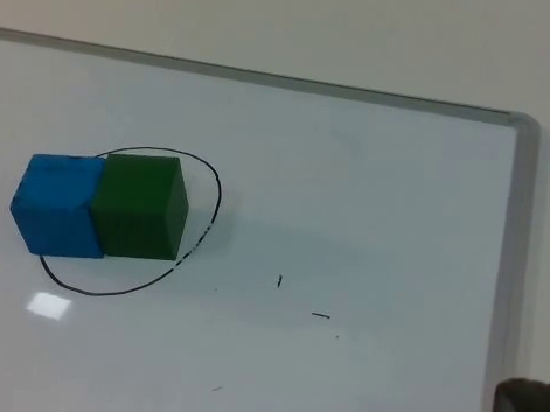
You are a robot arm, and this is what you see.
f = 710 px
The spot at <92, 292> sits 17.8 in from the camera.
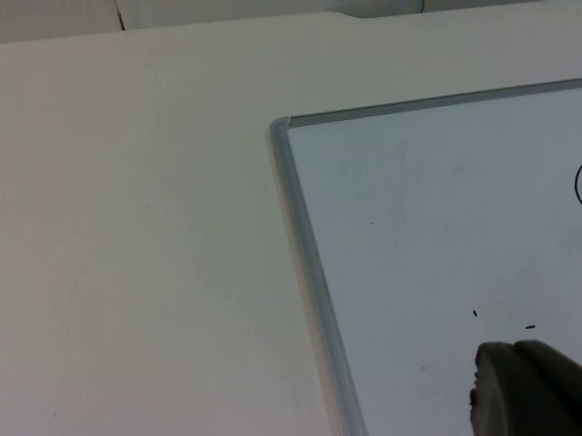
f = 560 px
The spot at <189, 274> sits 17.9 in from the camera.
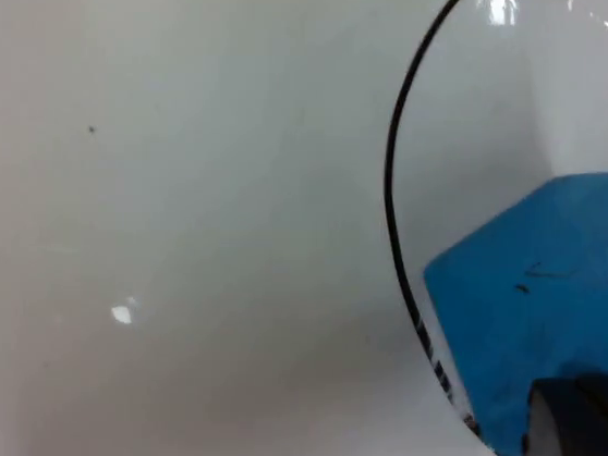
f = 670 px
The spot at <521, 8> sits 6.8 in from the camera.
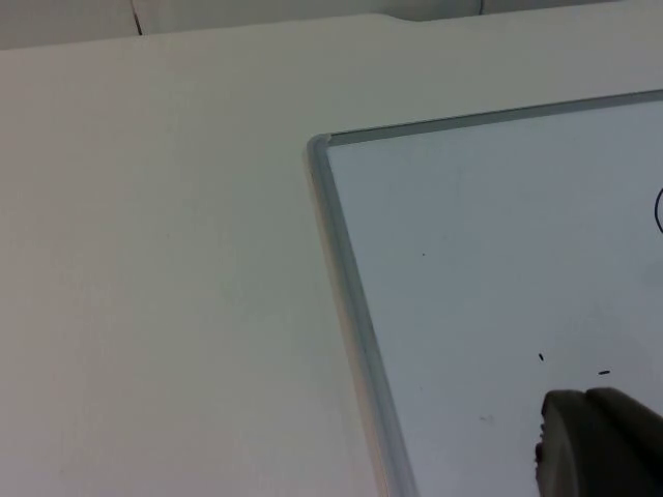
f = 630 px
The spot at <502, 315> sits 17.9 in from the camera.
